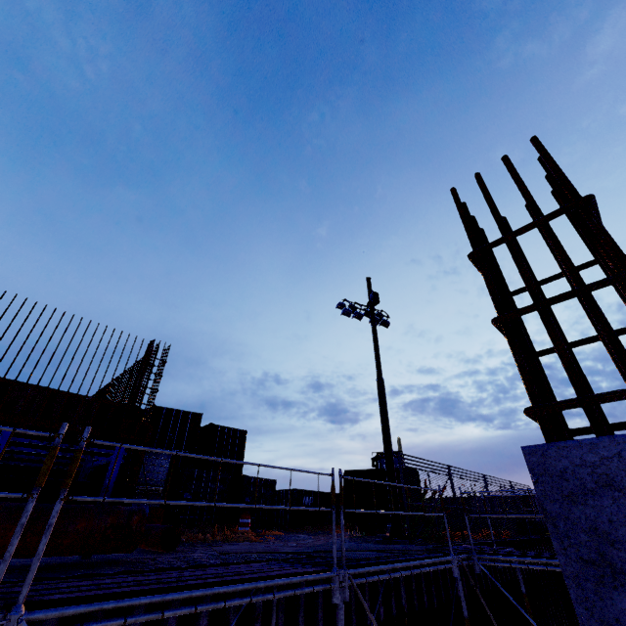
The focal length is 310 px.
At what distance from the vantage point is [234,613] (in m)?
4.93

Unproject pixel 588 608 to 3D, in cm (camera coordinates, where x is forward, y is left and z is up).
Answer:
(86, -75, -81)

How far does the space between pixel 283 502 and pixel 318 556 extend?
1902 centimetres

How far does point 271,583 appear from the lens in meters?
3.92

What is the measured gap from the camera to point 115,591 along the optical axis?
9.87ft

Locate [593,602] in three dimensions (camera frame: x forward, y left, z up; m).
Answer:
(0.85, -0.77, -0.79)

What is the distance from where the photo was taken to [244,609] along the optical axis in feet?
16.9

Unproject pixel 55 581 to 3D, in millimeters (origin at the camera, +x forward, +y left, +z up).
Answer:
(3436, 2829, -2947)

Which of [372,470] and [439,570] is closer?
[439,570]

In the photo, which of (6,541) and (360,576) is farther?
(360,576)

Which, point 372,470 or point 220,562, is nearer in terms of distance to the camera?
point 220,562

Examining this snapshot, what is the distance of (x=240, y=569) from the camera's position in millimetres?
4508

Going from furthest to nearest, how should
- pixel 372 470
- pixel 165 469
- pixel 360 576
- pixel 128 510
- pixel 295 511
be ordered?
pixel 295 511 → pixel 372 470 → pixel 165 469 → pixel 360 576 → pixel 128 510

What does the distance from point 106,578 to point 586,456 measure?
5.00m

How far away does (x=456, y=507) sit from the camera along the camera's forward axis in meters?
12.6

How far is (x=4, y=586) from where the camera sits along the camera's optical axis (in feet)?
10.3

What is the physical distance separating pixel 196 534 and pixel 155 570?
6.95 metres

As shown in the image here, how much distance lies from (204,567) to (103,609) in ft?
8.30

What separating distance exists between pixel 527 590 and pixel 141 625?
15.9 meters

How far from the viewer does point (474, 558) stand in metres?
7.48

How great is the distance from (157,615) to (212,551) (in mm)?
4931

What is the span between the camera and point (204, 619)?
182 inches

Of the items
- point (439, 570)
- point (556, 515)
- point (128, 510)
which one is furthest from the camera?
point (439, 570)
